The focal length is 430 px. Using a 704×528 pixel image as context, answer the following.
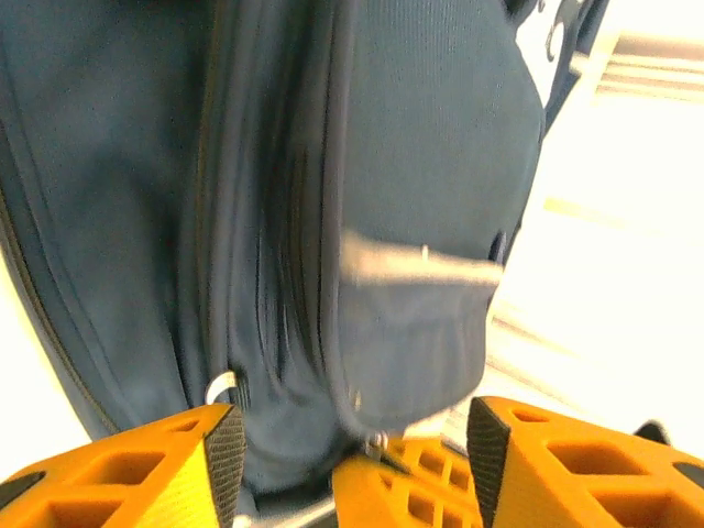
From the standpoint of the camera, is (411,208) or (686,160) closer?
(411,208)

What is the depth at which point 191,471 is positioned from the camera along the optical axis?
0.218 feet

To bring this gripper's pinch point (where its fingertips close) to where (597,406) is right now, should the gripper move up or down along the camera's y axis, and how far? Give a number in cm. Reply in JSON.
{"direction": "down", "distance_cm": 19.2}

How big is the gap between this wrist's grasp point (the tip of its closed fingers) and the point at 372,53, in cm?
9.7

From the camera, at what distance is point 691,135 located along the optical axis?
0.667 meters

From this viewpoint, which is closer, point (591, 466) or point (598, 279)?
point (591, 466)

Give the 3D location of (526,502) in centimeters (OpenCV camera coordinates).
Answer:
(2.7, 3.6, 6.4)

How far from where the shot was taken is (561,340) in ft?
2.303

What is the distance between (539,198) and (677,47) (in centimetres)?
34.7

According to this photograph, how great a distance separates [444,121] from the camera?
0.161 m

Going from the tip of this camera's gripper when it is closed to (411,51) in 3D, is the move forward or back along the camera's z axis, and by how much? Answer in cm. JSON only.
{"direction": "forward", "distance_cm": 3.7}

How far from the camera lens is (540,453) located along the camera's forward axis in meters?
0.067

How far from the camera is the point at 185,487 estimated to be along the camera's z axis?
0.064 m

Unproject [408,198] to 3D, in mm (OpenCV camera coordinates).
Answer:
(23, -24, 163)

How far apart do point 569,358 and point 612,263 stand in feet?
0.551

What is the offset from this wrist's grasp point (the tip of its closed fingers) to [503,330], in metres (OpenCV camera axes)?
(0.271, 0.087, 0.653)

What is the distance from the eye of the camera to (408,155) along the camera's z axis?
153 mm

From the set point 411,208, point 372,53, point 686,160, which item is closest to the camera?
point 372,53

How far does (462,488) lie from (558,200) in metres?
0.691

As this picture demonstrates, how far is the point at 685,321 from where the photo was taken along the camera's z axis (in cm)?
62.8

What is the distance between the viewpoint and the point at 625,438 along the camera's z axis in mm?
70

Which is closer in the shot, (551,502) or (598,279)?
(551,502)

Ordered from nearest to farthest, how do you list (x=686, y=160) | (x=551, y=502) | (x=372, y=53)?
(x=551, y=502) < (x=372, y=53) < (x=686, y=160)

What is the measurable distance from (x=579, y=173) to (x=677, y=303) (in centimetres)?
25.5

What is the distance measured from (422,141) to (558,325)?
2.158ft

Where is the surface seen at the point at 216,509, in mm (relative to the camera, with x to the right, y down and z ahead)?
(-24, 45, 76)

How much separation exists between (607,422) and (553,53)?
604mm
